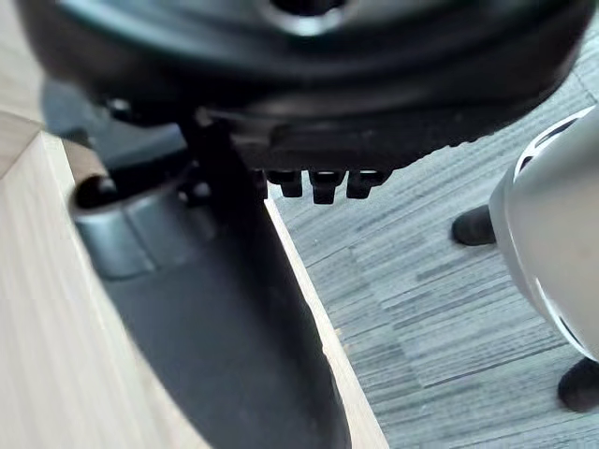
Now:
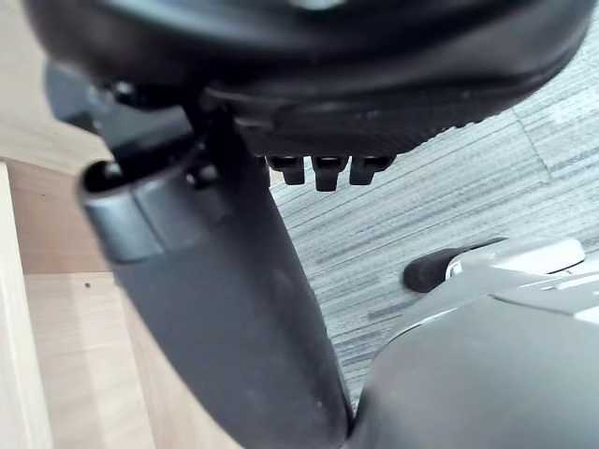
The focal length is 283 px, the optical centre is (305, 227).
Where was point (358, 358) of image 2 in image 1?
[411, 320]
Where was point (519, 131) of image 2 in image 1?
hidden
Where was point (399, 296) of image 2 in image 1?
[449, 253]
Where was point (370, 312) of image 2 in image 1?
[418, 274]
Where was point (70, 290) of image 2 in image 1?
hidden
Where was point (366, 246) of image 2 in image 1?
[408, 207]
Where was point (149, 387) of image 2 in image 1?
hidden
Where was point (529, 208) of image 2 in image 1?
hidden
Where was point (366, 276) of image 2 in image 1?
[411, 238]
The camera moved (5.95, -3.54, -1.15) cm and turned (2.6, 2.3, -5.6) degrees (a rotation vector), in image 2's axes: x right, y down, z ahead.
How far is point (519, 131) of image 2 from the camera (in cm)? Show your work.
In image 1: hidden, so can't triangulate
Depth by eye ≈ 52.6 cm
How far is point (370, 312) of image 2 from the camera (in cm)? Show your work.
In image 1: (418, 274)
Lens distortion: small
With the camera's turn undone = (418, 274) rotated by (-2.6, -2.3, 5.6) degrees = (400, 297)
Parallax in x = 400 - 370 = 30 px
Pixels from centre = 400 - 305 = 95 px
Depth = (focal length · move right - pixels from centre · move ahead) / parallax = (283 · 5.95 - 95 · (-1.15)) / 30 = (1683.85 - (-109.25)) / 30 = 1793.1 / 30 = 59.8 cm
